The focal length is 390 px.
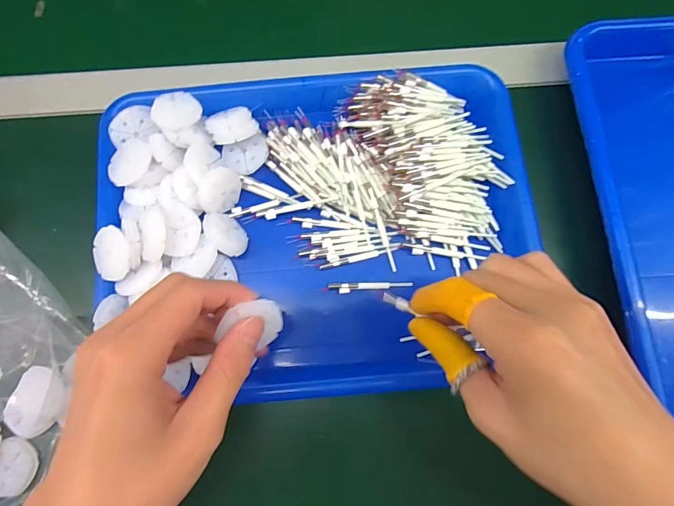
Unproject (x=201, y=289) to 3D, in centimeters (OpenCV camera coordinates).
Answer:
(-6.9, 1.8, 19.1)

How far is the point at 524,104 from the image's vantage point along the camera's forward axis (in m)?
0.380

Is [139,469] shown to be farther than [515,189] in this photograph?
No

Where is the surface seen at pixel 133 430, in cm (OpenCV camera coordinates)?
(-8.8, 7.7, 16.0)

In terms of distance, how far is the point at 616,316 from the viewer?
1.012 feet

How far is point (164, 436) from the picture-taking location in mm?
168

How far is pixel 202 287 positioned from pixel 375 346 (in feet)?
0.482

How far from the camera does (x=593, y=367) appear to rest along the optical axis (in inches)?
6.85

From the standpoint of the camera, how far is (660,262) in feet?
1.113

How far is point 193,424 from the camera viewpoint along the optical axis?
0.584 feet

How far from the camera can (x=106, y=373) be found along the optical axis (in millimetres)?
157

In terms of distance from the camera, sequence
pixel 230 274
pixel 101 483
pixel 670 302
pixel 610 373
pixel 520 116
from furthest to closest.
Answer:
pixel 520 116, pixel 670 302, pixel 230 274, pixel 610 373, pixel 101 483

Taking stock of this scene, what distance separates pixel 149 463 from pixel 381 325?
0.181 metres

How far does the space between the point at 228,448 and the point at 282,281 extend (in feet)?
0.642

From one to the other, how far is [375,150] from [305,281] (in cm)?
12.1

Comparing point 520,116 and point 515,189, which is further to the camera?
point 520,116

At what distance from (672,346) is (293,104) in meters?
0.343

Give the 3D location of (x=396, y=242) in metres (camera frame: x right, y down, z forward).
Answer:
(0.046, -0.009, 0.319)

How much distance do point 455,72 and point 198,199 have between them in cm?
23.7

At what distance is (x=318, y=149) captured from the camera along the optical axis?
31.4 centimetres

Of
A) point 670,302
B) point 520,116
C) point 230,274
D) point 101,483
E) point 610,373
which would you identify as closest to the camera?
point 101,483

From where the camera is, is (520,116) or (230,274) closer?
(230,274)

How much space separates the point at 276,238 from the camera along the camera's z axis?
31.2 cm
